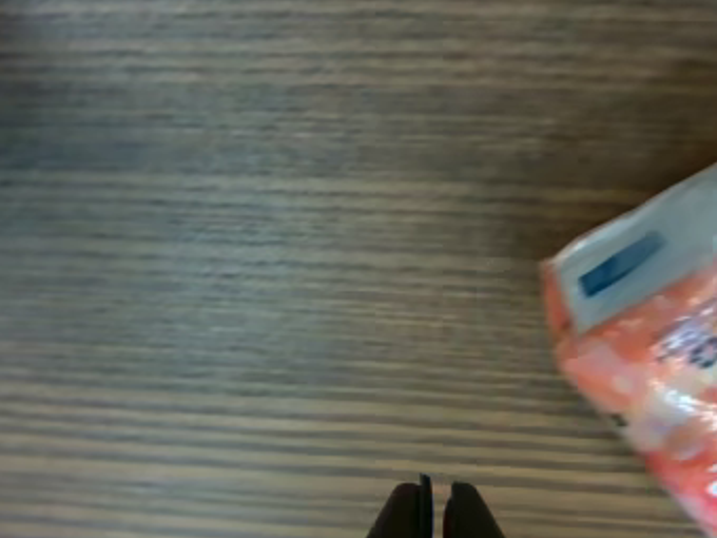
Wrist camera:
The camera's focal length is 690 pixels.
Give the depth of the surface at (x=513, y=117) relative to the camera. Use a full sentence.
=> The image puts the surface at (x=513, y=117) at a depth of 0.091 m.
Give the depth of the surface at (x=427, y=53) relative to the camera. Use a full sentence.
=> The image puts the surface at (x=427, y=53) at a depth of 0.089 m.
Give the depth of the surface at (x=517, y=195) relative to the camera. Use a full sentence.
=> The image puts the surface at (x=517, y=195) at a depth of 0.098 m.
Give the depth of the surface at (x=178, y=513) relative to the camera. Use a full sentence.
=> The image puts the surface at (x=178, y=513) at a depth of 0.161 m.
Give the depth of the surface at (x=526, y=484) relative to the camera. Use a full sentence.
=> The image puts the surface at (x=526, y=484) at a depth of 0.134 m.
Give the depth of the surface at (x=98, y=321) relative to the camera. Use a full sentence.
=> The image puts the surface at (x=98, y=321) at a depth of 0.130 m.
